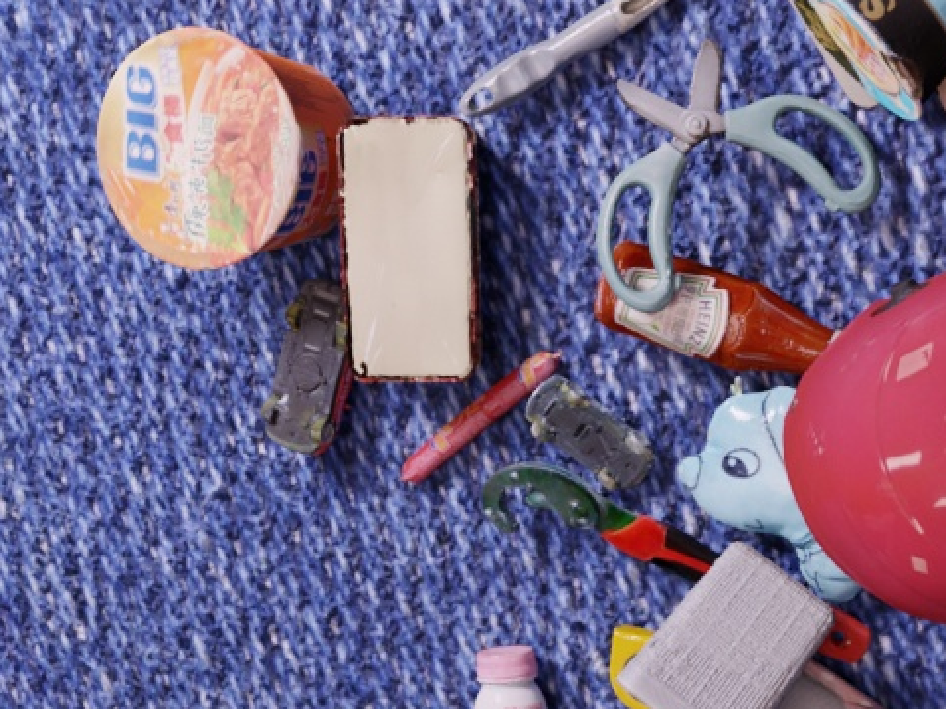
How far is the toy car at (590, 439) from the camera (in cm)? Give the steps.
Endpoints: (533, 392), (645, 481)
Physical span ≈ 9.3 cm
Span in the image = √((645 − 533)² + (481 − 392)²) = 143 px
Focal length ≈ 1820 px
Depth = focal length × physical span ÷ span in the image = 1820 × 9.3 ÷ 143 = 118.4 cm
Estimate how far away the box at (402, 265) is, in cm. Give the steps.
Endpoints: (408, 117), (412, 381)
Physical span ≈ 16.9 cm
Span in the image = √((412 − 408)² + (381 − 117)²) = 264 px
Depth = focal length × physical span ÷ span in the image = 1820 × 16.9 ÷ 264 = 116.5 cm
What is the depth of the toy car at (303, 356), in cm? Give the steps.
Endpoints: (334, 282), (293, 451)
Physical span ≈ 11.8 cm
Span in the image = √((334 − 293)² + (451 − 282)²) = 174 px
Depth = focal length × physical span ÷ span in the image = 1820 × 11.8 ÷ 174 = 123.4 cm
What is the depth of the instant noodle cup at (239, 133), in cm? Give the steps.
Endpoints: (97, 118), (352, 118)
Physical span ≈ 16.7 cm
Span in the image = 352 − 97 = 255 px
Depth = focal length × physical span ÷ span in the image = 1820 × 16.7 ÷ 255 = 119.2 cm
